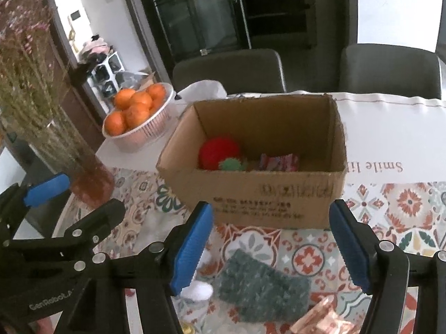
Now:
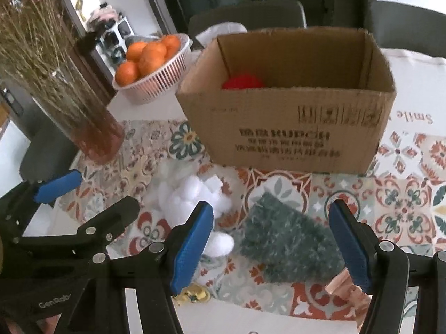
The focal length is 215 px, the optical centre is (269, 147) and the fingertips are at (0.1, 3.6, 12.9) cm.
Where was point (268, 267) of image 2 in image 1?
[242, 310]
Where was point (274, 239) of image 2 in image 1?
[246, 288]
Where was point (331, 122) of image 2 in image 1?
[288, 195]
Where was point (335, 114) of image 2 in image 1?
[291, 190]
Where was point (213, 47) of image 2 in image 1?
[191, 114]
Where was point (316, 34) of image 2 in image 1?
[284, 101]
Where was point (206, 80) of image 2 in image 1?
[183, 150]
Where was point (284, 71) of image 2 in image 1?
[256, 134]
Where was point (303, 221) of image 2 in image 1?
[271, 273]
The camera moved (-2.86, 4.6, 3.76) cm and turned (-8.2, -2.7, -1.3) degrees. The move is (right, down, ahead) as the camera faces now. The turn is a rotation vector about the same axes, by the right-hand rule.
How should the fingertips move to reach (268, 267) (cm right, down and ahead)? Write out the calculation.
Match in image 1: (242, 310)
Lens distortion: too large to triangulate
Depth ≈ 22.4 cm
Right of the camera ≈ -0.2 cm
Down from the camera ≈ 14.0 cm
From the fingertips = (right, down, depth) − fingertips = (-0.2, 14.0, 22.4) − (0.1, 3.6, 12.9) = (-0.3, 10.4, 9.5) cm
Between the fingers? no
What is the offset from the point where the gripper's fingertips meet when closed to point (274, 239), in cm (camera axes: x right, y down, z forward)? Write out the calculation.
Match in image 1: (246, 288)
Lens distortion: too large to triangulate
Depth ≈ 23.1 cm
Right of the camera ≈ 0.5 cm
Down from the camera ≈ 10.5 cm
From the fingertips = (right, down, depth) − fingertips = (0.5, 10.5, 23.1) − (0.1, 3.6, 12.9) = (0.4, 6.9, 10.2) cm
Between the fingers? no
